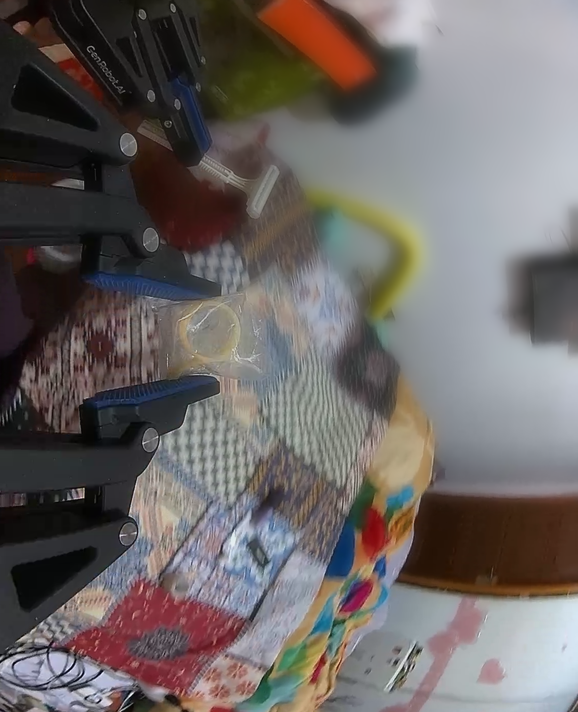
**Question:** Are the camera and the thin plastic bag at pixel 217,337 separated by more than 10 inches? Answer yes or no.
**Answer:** No

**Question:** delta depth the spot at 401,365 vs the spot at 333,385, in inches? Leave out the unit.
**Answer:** 40.5

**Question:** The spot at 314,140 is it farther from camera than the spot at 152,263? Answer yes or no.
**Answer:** Yes

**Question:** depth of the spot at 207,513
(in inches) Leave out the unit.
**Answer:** 16.4

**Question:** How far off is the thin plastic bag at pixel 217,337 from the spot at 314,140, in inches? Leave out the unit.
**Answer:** 46.6

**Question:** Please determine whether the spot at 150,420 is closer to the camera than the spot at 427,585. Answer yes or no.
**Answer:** Yes

